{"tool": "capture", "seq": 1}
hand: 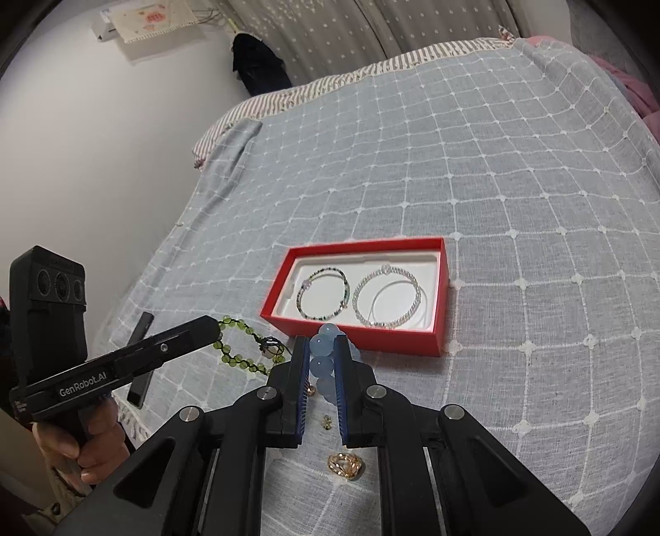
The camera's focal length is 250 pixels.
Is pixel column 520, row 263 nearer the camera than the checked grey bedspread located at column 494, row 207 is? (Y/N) Y.
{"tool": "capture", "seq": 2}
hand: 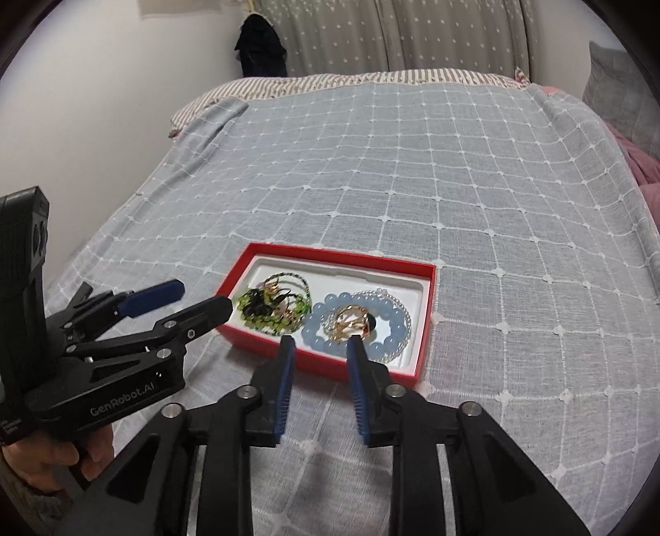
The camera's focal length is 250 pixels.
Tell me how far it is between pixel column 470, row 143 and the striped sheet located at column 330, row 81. 532 mm.
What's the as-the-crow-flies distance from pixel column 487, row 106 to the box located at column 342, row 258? 593 mm.
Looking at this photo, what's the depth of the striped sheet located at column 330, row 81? 662 mm.
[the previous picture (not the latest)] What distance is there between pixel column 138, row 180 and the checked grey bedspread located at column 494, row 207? 1841 mm.
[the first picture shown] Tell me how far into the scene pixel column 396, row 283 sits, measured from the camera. 223 mm.
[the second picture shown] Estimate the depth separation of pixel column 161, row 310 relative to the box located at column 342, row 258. 76 mm.
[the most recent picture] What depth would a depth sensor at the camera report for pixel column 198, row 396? 202 mm.
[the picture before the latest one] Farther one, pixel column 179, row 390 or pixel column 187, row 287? Pixel column 187, row 287.
